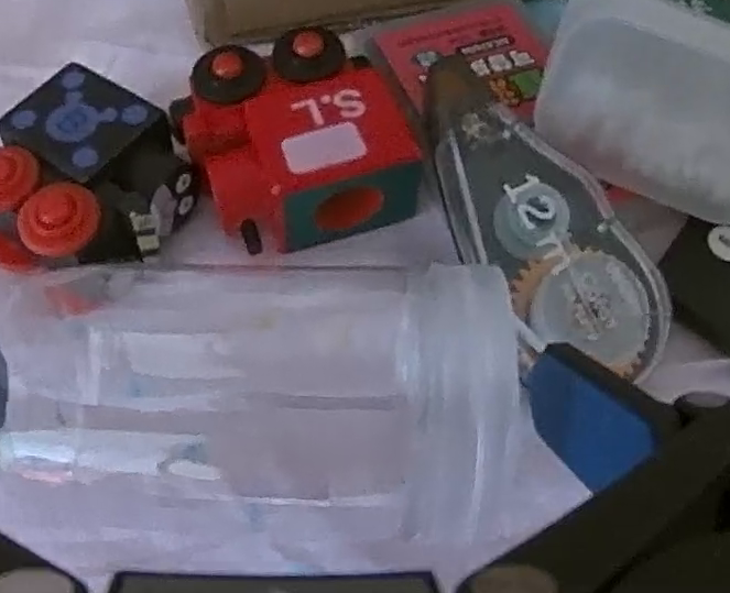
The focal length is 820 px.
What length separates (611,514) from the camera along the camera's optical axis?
3.00 inches

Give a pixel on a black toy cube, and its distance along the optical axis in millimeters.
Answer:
(85, 176), 179 millimeters

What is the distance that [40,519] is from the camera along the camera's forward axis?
0.163 m

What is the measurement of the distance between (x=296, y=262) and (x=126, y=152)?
0.158 feet

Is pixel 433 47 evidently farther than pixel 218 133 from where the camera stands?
Yes

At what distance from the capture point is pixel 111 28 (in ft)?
0.786

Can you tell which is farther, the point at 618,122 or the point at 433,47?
the point at 433,47

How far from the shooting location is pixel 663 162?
0.182 meters

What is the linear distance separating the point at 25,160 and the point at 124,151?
24 millimetres

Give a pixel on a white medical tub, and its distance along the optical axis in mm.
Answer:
[679, 66], 165 mm

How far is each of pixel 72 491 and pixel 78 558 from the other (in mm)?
16

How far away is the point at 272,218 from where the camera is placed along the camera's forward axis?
0.611 ft

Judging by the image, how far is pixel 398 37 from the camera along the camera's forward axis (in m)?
0.225

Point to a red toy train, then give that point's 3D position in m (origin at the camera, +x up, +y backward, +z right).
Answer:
(305, 143), at (0.034, -0.183, -0.013)

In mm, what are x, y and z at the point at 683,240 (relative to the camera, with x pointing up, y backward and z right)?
(11, -191, 78)

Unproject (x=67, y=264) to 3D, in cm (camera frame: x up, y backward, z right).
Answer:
(0.6, -17.5, -6.6)

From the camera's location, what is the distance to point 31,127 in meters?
0.186

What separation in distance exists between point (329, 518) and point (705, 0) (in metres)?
0.145

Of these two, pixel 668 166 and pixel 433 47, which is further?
pixel 433 47

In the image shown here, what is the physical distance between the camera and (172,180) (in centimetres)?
18.7

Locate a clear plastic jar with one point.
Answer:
(272, 385)

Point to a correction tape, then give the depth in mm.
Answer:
(547, 231), 177 mm
